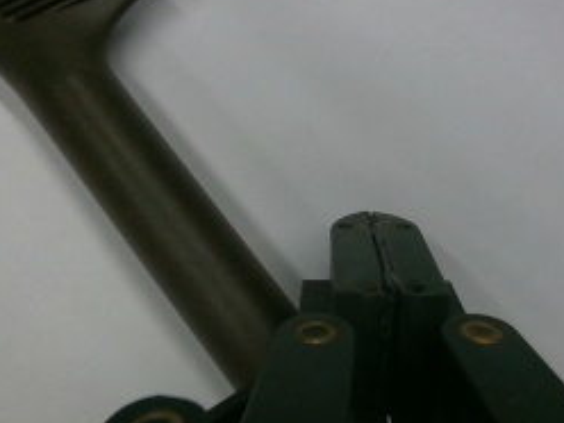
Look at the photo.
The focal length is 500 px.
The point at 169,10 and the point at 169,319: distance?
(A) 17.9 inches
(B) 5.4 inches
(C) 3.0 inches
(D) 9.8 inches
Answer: C
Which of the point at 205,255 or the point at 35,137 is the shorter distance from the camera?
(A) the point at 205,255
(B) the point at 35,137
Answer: A
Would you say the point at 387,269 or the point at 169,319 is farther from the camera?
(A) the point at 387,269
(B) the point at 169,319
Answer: B
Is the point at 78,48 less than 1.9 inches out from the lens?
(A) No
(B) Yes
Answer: A
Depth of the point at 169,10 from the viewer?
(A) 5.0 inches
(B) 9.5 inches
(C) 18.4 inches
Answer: A
